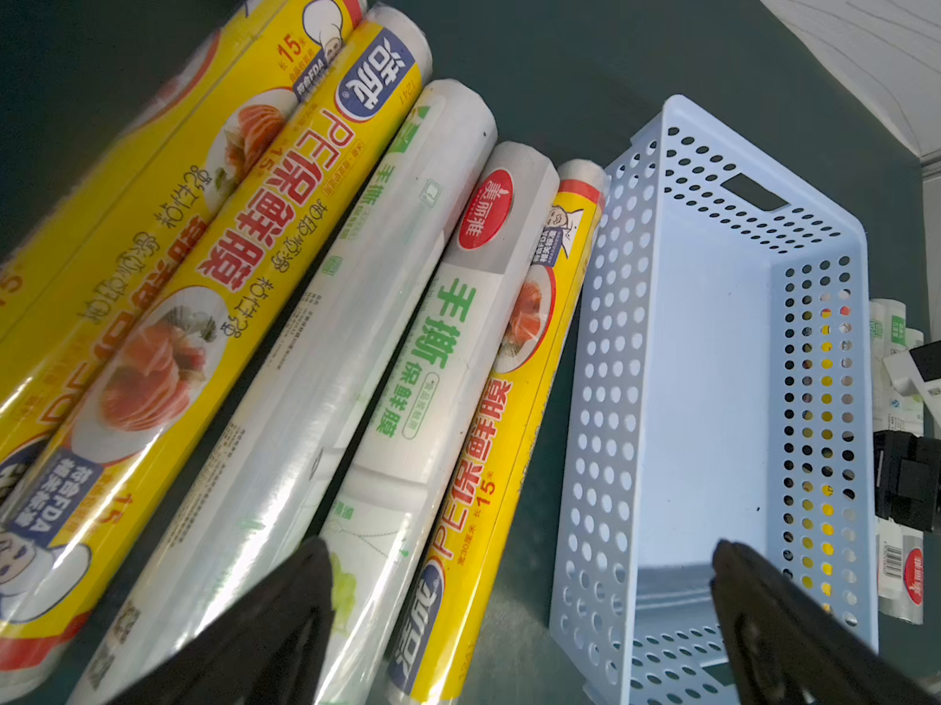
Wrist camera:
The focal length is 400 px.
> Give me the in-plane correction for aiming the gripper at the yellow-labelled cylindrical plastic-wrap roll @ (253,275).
11.7 centimeters left and 3.5 centimeters up.
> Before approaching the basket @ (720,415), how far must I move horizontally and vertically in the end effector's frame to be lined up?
17.5 centimeters right and 13.1 centimeters down.
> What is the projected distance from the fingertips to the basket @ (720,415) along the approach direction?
23.0 centimeters.
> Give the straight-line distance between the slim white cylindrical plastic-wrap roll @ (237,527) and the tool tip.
12.8 centimeters.
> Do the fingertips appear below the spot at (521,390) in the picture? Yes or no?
Yes.
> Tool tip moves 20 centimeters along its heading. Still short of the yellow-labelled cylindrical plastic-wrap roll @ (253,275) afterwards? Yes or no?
No.
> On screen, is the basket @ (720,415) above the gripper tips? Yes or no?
Yes.
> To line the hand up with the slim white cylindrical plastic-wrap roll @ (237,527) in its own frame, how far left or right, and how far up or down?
11.3 centimeters left and 4.2 centimeters down.
